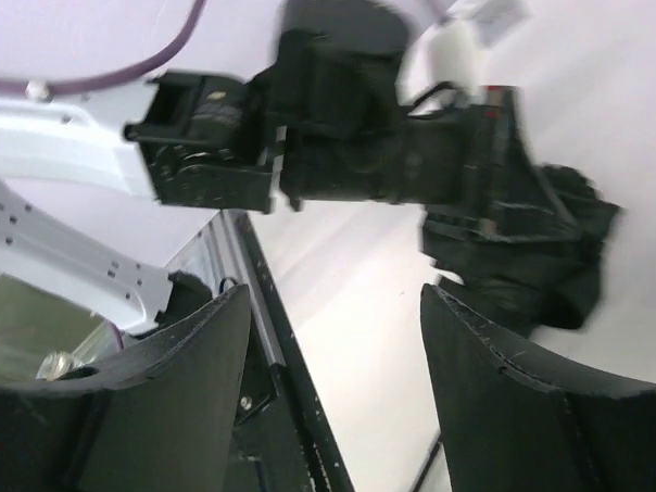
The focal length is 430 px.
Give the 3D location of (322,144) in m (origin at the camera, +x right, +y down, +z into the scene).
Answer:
(-0.003, -0.060, 0.253)

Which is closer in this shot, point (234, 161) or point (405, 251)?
point (234, 161)

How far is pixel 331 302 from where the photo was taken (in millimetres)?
512

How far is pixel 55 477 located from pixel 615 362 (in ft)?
1.150

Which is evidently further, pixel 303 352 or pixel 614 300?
pixel 303 352

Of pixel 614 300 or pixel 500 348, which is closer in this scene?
pixel 500 348

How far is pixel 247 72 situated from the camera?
25.93 inches

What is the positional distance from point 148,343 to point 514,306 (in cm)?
26.4

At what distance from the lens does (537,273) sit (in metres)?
0.284

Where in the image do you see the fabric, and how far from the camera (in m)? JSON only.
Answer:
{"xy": [560, 249], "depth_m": 0.291}

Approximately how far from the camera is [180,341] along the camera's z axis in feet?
0.309

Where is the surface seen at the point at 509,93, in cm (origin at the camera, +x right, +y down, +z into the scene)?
(11.4, -9.6, 26.2)

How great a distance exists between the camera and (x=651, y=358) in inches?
11.37

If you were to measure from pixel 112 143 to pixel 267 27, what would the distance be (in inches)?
18.66

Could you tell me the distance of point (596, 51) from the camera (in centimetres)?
43.9

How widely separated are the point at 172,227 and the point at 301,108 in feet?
2.045

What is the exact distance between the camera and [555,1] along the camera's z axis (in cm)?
51.2

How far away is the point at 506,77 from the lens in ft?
1.647
